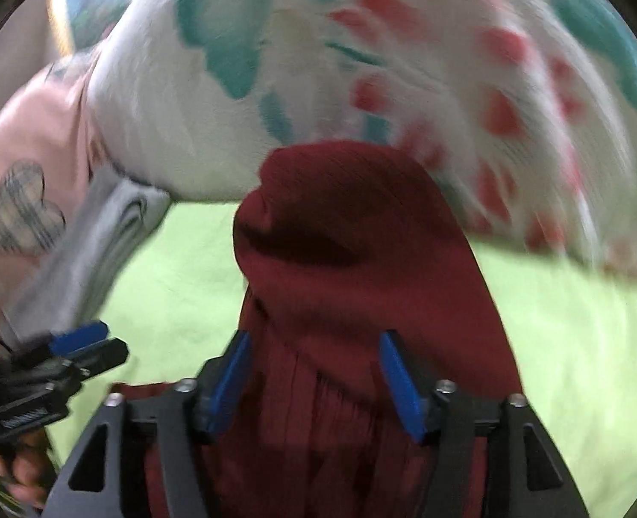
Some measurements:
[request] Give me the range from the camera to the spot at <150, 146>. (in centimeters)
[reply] From the viewpoint of this photo, the spot at <150, 146> is 31.4 cm away.
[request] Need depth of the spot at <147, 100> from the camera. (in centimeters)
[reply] From where the picture was taken, the spot at <147, 100> is about 24.6 cm away.
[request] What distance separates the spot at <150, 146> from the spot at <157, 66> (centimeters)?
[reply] In the real scene, the spot at <150, 146> and the spot at <157, 66> are separated by 14.6 cm, point to point.
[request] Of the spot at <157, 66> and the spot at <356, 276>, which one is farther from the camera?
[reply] Comparing the spot at <356, 276> with the spot at <157, 66>, the object at greater depth is the spot at <157, 66>.
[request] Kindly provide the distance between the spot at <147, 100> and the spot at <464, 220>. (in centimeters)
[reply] Going straight from the spot at <147, 100> to the spot at <464, 220> covers 39.5 cm.
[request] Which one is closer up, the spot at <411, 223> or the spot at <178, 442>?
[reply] For the spot at <411, 223> versus the spot at <178, 442>, closer to the camera is the spot at <178, 442>.
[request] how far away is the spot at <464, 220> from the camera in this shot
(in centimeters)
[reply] Measured from the camera, the spot at <464, 220> is 19.7 cm away.
